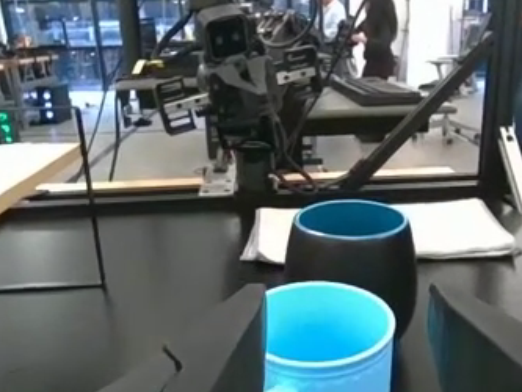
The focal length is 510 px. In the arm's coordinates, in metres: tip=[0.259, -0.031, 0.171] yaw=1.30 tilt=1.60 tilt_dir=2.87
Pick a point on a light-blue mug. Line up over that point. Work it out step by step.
Light-blue mug: pixel (328, 320)
Where the gripper would land: below the image
Offset right in the image ~ 0.003 m
Offset up in the image ~ 0.189 m
Image right, in the arm's axes = (cos(yaw), sin(yaw)) = (cos(1.30), sin(1.30)) = (0.267, 0.964)
Image up, in the arm's axes = (-sin(yaw), cos(yaw)) = (-0.964, 0.267)
Move = offset right * image right + offset up * image up = 0.003 * (0.267, 0.964) + 0.189 * (-0.964, 0.267) = (-0.181, 0.053) m
Goal = tip + move = (0.259, -0.031) + (-0.181, 0.053) = (0.078, 0.022) m
Length of the move = sqrt((-0.181)**2 + 0.053**2) = 0.189 m
Lined up before moving (within 0.02 m)? 0.189 >= 0.02, so no
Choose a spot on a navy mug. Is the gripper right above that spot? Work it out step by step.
Navy mug: pixel (350, 248)
Where the gripper would land: below the image
Offset right in the image ~ 0.020 m
Offset up in the image ~ 0.229 m
Image right, in the arm's axes = (cos(yaw), sin(yaw)) = (cos(1.30), sin(1.30)) = (0.267, 0.964)
Image up, in the arm's axes = (-sin(yaw), cos(yaw)) = (-0.964, 0.267)
Move = offset right * image right + offset up * image up = 0.020 * (0.267, 0.964) + 0.229 * (-0.964, 0.267) = (-0.215, 0.080) m
Goal = tip + move = (0.259, -0.031) + (-0.215, 0.080) = (0.044, 0.049) m
Length of the move = sqrt((-0.215)**2 + 0.080**2) = 0.229 m
Lined up (within 0.02 m)? 0.229 >= 0.02, so no
